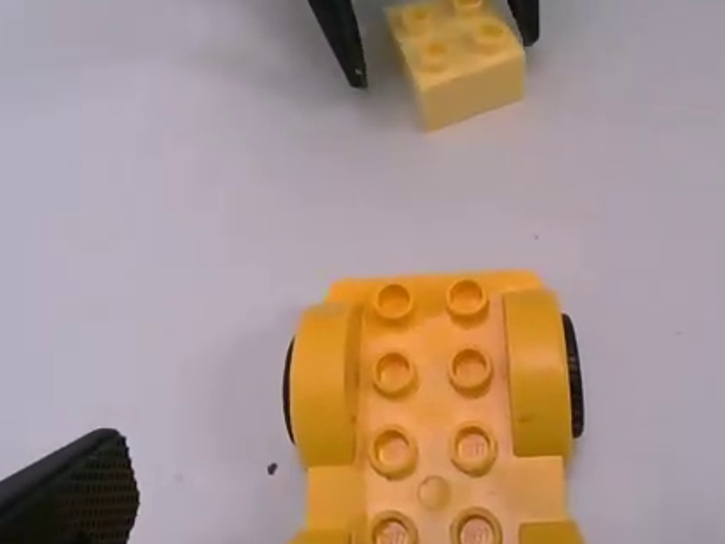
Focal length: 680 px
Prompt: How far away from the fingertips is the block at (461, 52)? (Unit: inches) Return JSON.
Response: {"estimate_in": 5.0}

